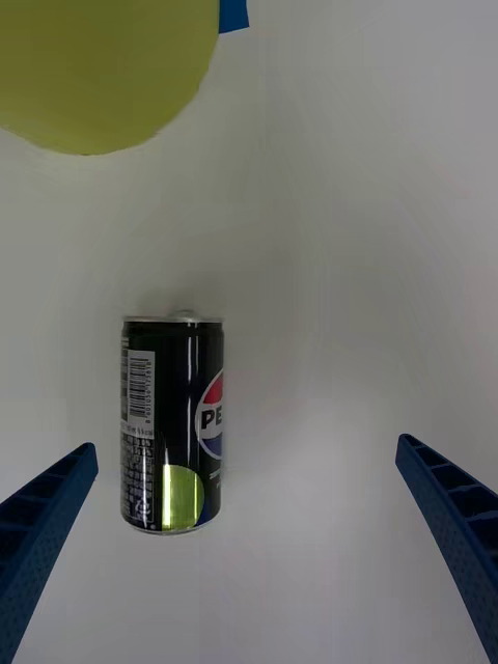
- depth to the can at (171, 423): 7.4 inches
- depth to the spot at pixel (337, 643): 9.3 inches
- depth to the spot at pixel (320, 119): 8.9 inches
